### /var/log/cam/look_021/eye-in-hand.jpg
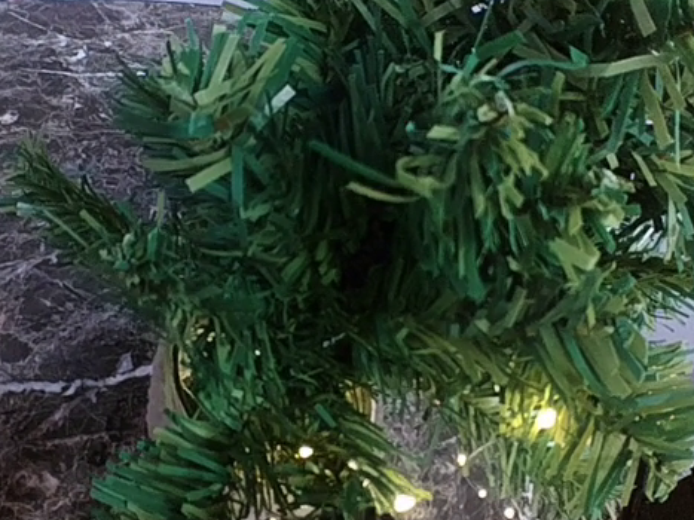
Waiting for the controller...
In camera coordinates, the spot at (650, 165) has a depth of 94 mm.
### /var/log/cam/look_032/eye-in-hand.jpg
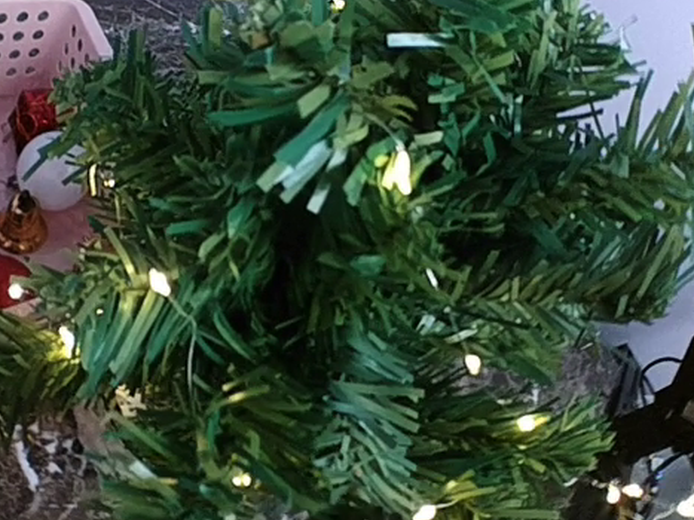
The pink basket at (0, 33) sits 254 mm from the camera.
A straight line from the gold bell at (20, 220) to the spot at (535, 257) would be 268 mm long.
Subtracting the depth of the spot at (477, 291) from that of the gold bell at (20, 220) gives 135 mm.
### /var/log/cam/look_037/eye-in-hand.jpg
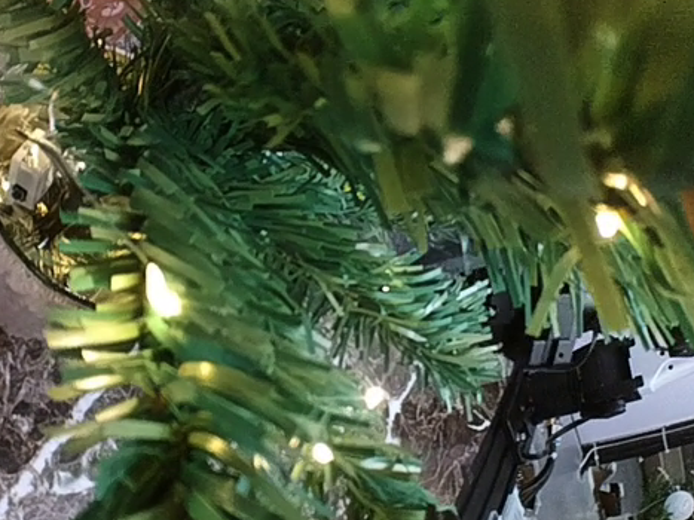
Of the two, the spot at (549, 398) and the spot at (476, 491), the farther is the spot at (549, 398).
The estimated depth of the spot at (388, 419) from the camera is 350 mm.
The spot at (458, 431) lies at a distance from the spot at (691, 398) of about 544 mm.
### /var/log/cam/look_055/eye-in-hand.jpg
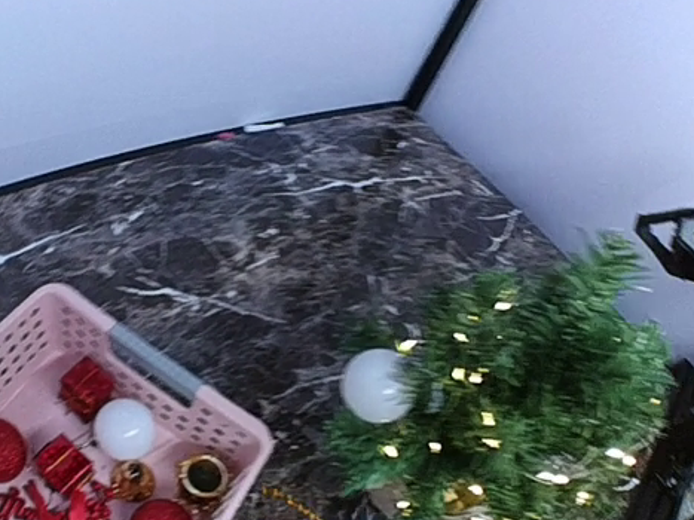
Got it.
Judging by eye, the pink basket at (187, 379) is 339 mm from the camera.
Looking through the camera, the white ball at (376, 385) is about 303 mm away.
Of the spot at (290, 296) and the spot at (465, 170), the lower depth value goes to the spot at (290, 296).
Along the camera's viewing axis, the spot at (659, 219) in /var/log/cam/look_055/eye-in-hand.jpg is 391 mm out.
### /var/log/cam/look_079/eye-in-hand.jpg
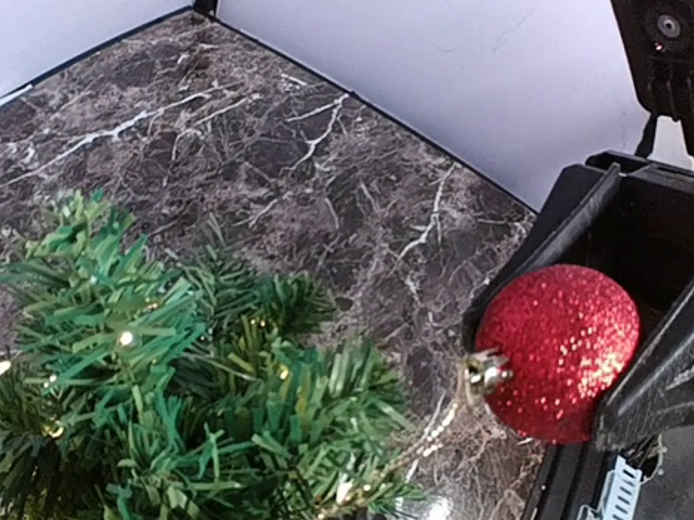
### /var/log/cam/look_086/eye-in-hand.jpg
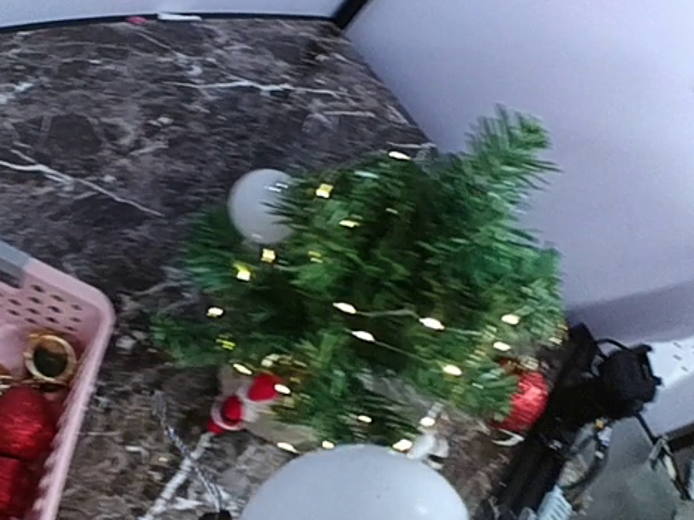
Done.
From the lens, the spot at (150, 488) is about 324 mm away.
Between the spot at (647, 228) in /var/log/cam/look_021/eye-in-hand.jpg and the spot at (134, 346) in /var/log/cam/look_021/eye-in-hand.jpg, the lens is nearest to the spot at (647, 228) in /var/log/cam/look_021/eye-in-hand.jpg.
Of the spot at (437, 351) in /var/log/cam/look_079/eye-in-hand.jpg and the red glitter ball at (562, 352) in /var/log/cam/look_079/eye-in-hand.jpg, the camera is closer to the red glitter ball at (562, 352) in /var/log/cam/look_079/eye-in-hand.jpg.
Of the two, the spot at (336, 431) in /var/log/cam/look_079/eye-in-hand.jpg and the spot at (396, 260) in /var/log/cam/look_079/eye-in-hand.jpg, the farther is the spot at (396, 260) in /var/log/cam/look_079/eye-in-hand.jpg.
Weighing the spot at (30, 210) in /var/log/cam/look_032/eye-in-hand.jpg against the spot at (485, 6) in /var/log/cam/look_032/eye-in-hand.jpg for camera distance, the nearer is the spot at (485, 6) in /var/log/cam/look_032/eye-in-hand.jpg.
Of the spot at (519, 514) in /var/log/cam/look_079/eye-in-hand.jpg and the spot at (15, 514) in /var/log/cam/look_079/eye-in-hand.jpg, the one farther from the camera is the spot at (519, 514) in /var/log/cam/look_079/eye-in-hand.jpg.
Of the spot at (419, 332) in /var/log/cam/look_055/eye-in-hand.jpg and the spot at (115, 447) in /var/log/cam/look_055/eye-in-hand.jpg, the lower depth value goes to the spot at (115, 447) in /var/log/cam/look_055/eye-in-hand.jpg.
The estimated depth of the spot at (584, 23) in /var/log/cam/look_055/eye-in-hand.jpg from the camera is 724 mm.
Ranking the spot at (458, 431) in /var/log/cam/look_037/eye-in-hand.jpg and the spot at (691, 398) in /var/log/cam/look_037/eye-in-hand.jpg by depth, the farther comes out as the spot at (691, 398) in /var/log/cam/look_037/eye-in-hand.jpg.
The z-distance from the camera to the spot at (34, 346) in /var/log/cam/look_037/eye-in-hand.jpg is 169 mm.
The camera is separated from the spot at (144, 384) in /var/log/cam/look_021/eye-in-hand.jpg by 243 mm.
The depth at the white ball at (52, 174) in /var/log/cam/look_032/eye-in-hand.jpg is 259 mm.
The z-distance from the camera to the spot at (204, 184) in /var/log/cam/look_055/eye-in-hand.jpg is 596 mm.
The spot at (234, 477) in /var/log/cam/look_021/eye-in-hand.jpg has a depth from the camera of 102 mm.
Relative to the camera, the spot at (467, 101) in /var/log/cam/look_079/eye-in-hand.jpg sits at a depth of 671 mm.
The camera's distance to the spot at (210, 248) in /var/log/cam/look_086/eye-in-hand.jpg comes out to 302 mm.
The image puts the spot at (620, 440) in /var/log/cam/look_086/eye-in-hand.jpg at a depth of 732 mm.
